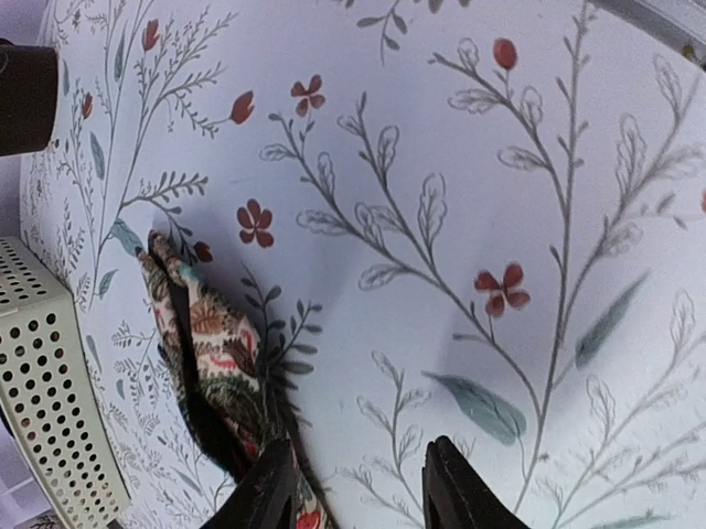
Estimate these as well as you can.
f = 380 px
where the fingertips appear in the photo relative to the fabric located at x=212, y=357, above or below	below
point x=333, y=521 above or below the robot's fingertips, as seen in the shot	below
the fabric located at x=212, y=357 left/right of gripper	left
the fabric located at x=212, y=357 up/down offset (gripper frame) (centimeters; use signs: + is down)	-0.5
